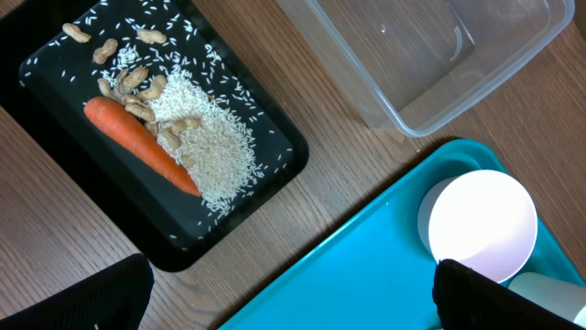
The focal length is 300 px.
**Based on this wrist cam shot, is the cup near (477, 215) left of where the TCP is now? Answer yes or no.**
No

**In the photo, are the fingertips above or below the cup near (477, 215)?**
Below

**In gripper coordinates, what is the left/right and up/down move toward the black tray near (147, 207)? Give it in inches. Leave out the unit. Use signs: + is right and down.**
[-6.0, 4.1]

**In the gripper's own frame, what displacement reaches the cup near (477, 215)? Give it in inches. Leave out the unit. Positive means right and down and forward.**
[8.1, 4.9, 8.0]

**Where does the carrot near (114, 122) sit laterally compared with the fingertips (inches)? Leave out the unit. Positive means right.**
-6.7

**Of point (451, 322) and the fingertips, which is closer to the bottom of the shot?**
Point (451, 322)

